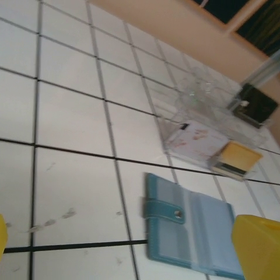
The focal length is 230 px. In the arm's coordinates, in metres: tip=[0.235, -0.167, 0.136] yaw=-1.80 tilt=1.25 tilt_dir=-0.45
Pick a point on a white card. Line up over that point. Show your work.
White card: at (196, 142)
Going straight down, the gripper lands at: (28, 278)
Offset right in the picture ≈ 0.201 m
Offset up in the picture ≈ 0.201 m
Picture right, in the arm's axes = (cos(yaw), sin(yaw)) = (cos(-1.80), sin(-1.80)) = (-0.227, -0.974)
Picture up, in the arm's axes = (-sin(yaw), cos(yaw)) = (0.974, -0.227)
Move = offset right × picture right + offset up × picture up = 0.201 × (-0.227, -0.974) + 0.201 × (0.974, -0.227) = (0.150, -0.241) m
New position = tip + move = (0.235, -0.167) + (0.150, -0.241) = (0.385, -0.408) m
Distance to move = √(0.150² + (-0.241)²) = 0.284 m
Lined up before the move (within 0.02 m)? 0.284 ≥ 0.02, so no
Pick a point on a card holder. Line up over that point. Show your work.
Card holder: at (193, 230)
Going straight down, the gripper lands at: (28, 278)
Offset right in the picture ≈ 0.177 m
Offset up in the picture ≈ 0.067 m
Picture right, in the arm's axes = (cos(yaw), sin(yaw)) = (cos(-1.80), sin(-1.80)) = (-0.227, -0.974)
Picture up, in the arm's axes = (-sin(yaw), cos(yaw)) = (0.974, -0.227)
Move = offset right × picture right + offset up × picture up = 0.177 × (-0.227, -0.974) + 0.067 × (0.974, -0.227) = (0.025, -0.188) m
New position = tip + move = (0.235, -0.167) + (0.025, -0.188) = (0.260, -0.355) m
Distance to move = √(0.025² + (-0.188)²) = 0.190 m
Lined up before the move (within 0.02 m)? 0.190 ≥ 0.02, so no
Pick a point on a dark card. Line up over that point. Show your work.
Dark card: at (254, 105)
Going straight down, the gripper lands at: (28, 278)
Offset right in the picture ≈ 0.285 m
Offset up in the picture ≈ 0.272 m
Picture right, in the arm's axes = (cos(yaw), sin(yaw)) = (cos(-1.80), sin(-1.80)) = (-0.227, -0.974)
Picture up, in the arm's axes = (-sin(yaw), cos(yaw)) = (0.974, -0.227)
Move = offset right × picture right + offset up × picture up = 0.285 × (-0.227, -0.974) + 0.272 × (0.974, -0.227) = (0.200, -0.339) m
New position = tip + move = (0.235, -0.167) + (0.200, -0.339) = (0.435, -0.506) m
Distance to move = √(0.200² + (-0.339)²) = 0.394 m
Lined up before the move (within 0.02 m)? 0.394 ≥ 0.02, so no
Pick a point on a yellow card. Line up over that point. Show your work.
Yellow card: at (237, 159)
Going straight down, the gripper lands at: (28, 278)
Offset right in the picture ≈ 0.294 m
Offset up in the picture ≈ 0.202 m
Picture right, in the arm's axes = (cos(yaw), sin(yaw)) = (cos(-1.80), sin(-1.80)) = (-0.227, -0.974)
Picture up, in the arm's axes = (-sin(yaw), cos(yaw)) = (0.974, -0.227)
Move = offset right × picture right + offset up × picture up = 0.294 × (-0.227, -0.974) + 0.202 × (0.974, -0.227) = (0.130, -0.332) m
New position = tip + move = (0.235, -0.167) + (0.130, -0.332) = (0.365, -0.499) m
Distance to move = √(0.130² + (-0.332)²) = 0.357 m
Lined up before the move (within 0.02 m)? 0.357 ≥ 0.02, so no
